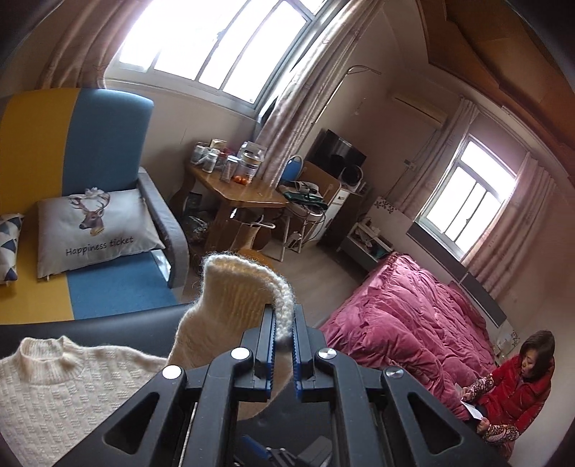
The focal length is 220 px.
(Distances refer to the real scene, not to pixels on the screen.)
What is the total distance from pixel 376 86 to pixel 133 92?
2.521 m

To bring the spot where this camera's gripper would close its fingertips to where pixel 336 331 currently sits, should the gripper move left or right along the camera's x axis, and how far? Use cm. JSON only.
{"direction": "right", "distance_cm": 22.7}

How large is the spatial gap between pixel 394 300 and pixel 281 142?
1245 mm

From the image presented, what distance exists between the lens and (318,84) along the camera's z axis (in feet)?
3.926

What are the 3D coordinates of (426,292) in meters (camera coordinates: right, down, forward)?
(1.158, 0.329, 1.495)

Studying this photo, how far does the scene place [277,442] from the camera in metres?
0.314

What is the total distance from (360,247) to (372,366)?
1.843 meters

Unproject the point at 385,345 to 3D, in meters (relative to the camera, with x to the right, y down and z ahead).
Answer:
(0.409, 0.377, 0.761)

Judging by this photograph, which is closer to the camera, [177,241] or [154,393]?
[154,393]

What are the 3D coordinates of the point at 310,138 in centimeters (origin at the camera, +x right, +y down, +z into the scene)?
(25.1, -103.5, 183.7)

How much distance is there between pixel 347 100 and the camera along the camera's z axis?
5.985 ft

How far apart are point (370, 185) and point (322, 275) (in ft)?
4.533

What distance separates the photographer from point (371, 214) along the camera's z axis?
252.5 centimetres

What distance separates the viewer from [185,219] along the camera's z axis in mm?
1289

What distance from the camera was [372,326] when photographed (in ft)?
2.734

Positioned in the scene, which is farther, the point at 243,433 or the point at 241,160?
the point at 241,160

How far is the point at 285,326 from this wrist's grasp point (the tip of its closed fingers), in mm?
24

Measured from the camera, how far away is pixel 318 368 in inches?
2.94

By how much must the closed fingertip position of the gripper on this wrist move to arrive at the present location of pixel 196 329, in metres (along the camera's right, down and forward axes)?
(-0.057, 0.017, 0.002)

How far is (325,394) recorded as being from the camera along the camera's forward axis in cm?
6.6

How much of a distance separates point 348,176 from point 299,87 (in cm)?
123.8

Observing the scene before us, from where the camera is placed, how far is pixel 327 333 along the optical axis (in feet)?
3.004

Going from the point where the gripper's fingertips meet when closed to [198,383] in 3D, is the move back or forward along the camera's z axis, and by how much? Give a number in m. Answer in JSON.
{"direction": "back", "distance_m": 0.066}

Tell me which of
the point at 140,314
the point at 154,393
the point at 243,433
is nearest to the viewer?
the point at 154,393

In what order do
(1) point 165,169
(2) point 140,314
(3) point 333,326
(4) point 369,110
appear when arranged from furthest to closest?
1. (4) point 369,110
2. (1) point 165,169
3. (3) point 333,326
4. (2) point 140,314

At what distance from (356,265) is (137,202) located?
238.8cm

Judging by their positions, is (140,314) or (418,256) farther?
(418,256)
